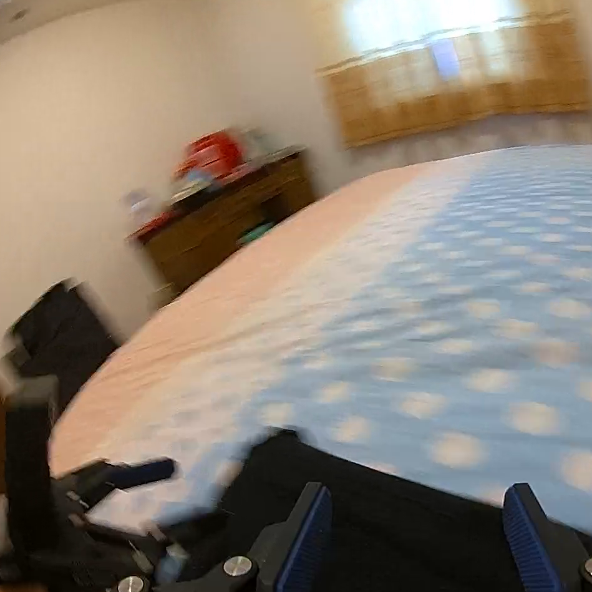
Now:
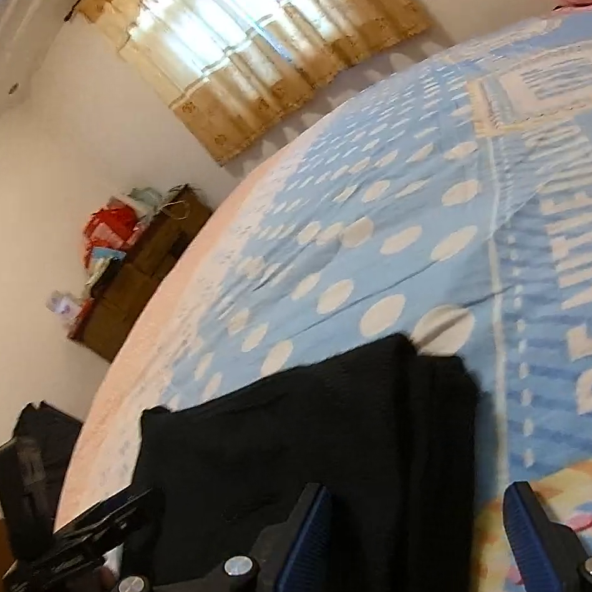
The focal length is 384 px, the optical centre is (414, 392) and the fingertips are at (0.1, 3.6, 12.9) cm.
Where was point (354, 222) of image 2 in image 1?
[549, 337]
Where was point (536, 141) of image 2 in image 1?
out of view
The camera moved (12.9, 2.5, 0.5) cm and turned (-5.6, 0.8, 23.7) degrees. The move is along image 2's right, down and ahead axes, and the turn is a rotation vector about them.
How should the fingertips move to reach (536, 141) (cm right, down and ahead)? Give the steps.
In image 1: out of view, so can't triangulate
Estimated depth ≈ 23.5 cm
Right of the camera ≈ 9.3 cm
Down from the camera ≈ -19.0 cm
From the fingertips = (right, down, depth) - fingertips = (9.3, -19.0, 23.5) - (0.1, 3.6, 12.9) = (9.2, -22.6, 10.6) cm
Is that point where the fingertips would close? no
